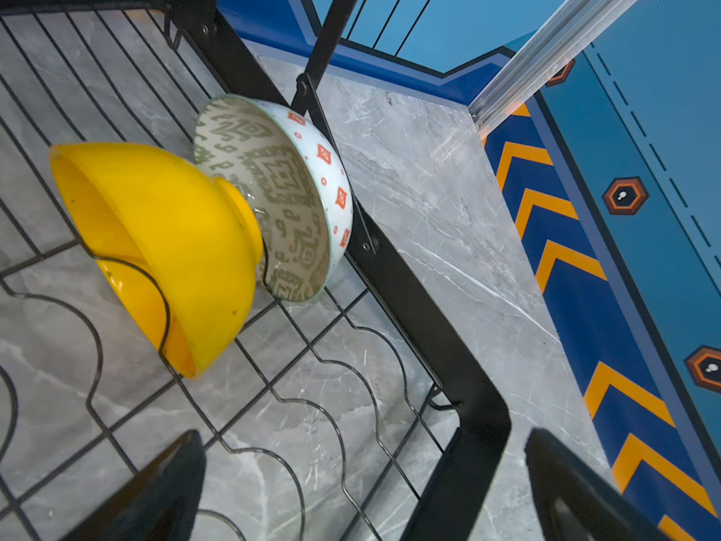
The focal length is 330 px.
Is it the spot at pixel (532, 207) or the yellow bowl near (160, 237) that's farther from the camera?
spot at pixel (532, 207)
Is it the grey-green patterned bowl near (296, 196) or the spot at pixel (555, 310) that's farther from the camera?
spot at pixel (555, 310)
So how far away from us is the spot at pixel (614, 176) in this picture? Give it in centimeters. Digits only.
40.8
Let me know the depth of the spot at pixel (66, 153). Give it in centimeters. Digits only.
12.6
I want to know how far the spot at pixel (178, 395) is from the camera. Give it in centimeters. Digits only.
20.2
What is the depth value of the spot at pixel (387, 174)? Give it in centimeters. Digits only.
36.1
